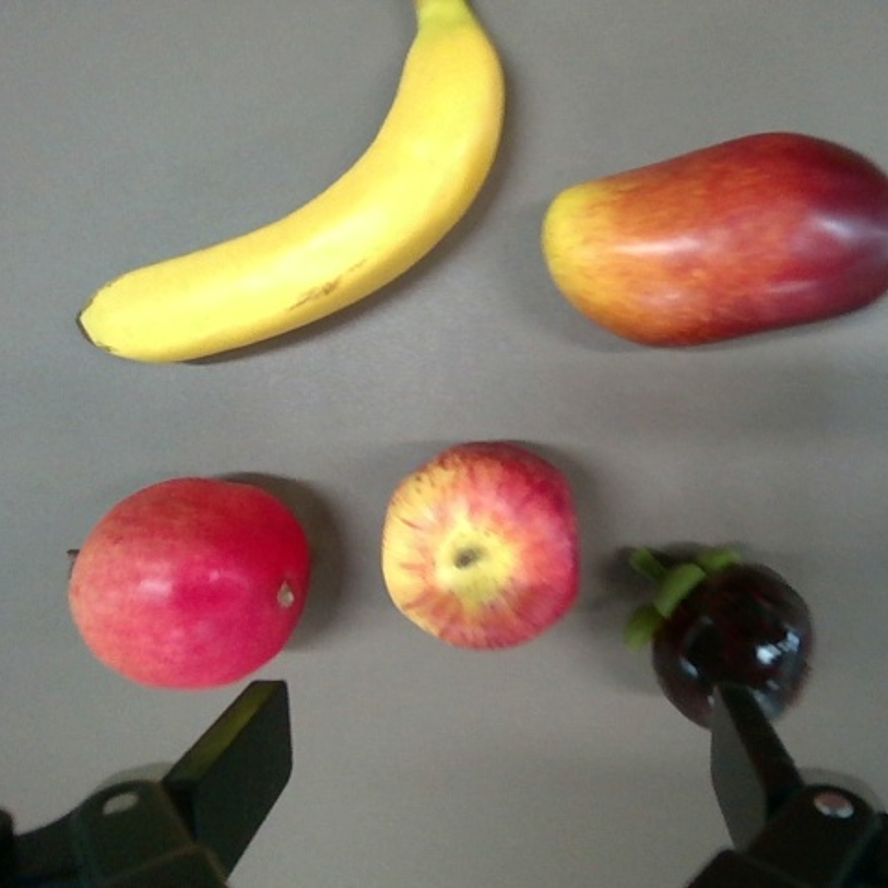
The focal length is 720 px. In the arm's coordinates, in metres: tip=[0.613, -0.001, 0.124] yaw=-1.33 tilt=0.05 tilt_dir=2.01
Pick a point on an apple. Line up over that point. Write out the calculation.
Apple: at (480, 544)
Going straight down, the gripper lands at: (525, 623)
Error right in the image ~ -0.014 m
Error up in the image ~ 0.026 m
Image right, in the arm's axes = (cos(yaw), sin(yaw)) = (cos(-1.33), sin(-1.33)) = (0.238, -0.971)
Image up, in the arm's axes = (-sin(yaw), cos(yaw)) = (0.971, 0.238)
Move = error right * image right + error up * image up = -0.014 * (0.238, -0.971) + 0.026 * (0.971, 0.238) = (0.022, 0.020) m
Target = tip + move = (0.613, -0.001) + (0.022, 0.020) = (0.635, 0.019) m
Distance to move = sqrt(0.022**2 + 0.020**2) = 0.030 m
Lined up before the move (within 0.02 m)? 0.030 >= 0.02, so no
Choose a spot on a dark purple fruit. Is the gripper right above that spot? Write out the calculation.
Dark purple fruit: at (735, 639)
Going straight down, the gripper lands at: (525, 623)
Error right in the image ~ 0.069 m
Error up in the image ~ -0.011 m
Image right, in the arm's axes = (cos(yaw), sin(yaw)) = (cos(-1.33), sin(-1.33)) = (0.238, -0.971)
Image up, in the arm's axes = (-sin(yaw), cos(yaw)) = (0.971, 0.238)
Move = error right * image right + error up * image up = 0.069 * (0.238, -0.971) + (-0.011) * (0.971, 0.238) = (0.006, -0.070) m
Target = tip + move = (0.613, -0.001) + (0.006, -0.070) = (0.619, -0.071) m
Distance to move = sqrt(0.006**2 + (-0.070)**2) = 0.070 m
Lined up (within 0.02 m)? 0.070 >= 0.02, so no
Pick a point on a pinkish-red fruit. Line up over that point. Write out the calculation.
Pinkish-red fruit: at (189, 583)
Going straight down, the gripper lands at: (525, 623)
Error right in the image ~ -0.108 m
Error up in the image ~ 0.016 m
Image right, in the arm's axes = (cos(yaw), sin(yaw)) = (cos(-1.33), sin(-1.33)) = (0.238, -0.971)
Image up, in the arm's axes = (-sin(yaw), cos(yaw)) = (0.971, 0.238)
Move = error right * image right + error up * image up = -0.108 * (0.238, -0.971) + 0.016 * (0.971, 0.238) = (-0.010, 0.109) m
Target = tip + move = (0.613, -0.001) + (-0.010, 0.109) = (0.603, 0.108) m
Distance to move = sqrt((-0.010)**2 + 0.109**2) = 0.109 m
Lined up before the move (within 0.02 m)? 0.109 >= 0.02, so no
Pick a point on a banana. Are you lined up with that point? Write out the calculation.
Banana: at (319, 222)
Going straight down, the gripper lands at: (525, 623)
Error right in the image ~ -0.069 m
Error up in the image ~ 0.133 m
Image right, in the arm's axes = (cos(yaw), sin(yaw)) = (cos(-1.33), sin(-1.33)) = (0.238, -0.971)
Image up, in the arm's axes = (-sin(yaw), cos(yaw)) = (0.971, 0.238)
Move = error right * image right + error up * image up = -0.069 * (0.238, -0.971) + 0.133 * (0.971, 0.238) = (0.113, 0.099) m
Target = tip + move = (0.613, -0.001) + (0.113, 0.099) = (0.726, 0.098) m
Distance to move = sqrt(0.113**2 + 0.099**2) = 0.150 m
Lined up (within 0.02 m)? 0.150 >= 0.02, so no
